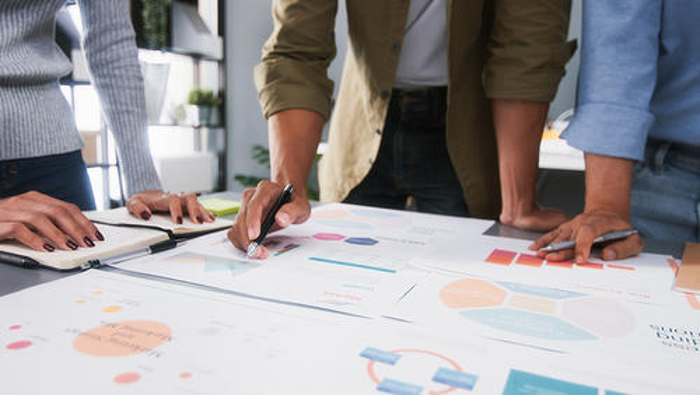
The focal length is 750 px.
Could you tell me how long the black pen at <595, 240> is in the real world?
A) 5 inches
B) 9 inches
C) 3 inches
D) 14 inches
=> A
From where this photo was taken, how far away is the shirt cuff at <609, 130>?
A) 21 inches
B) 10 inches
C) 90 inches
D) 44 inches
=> D
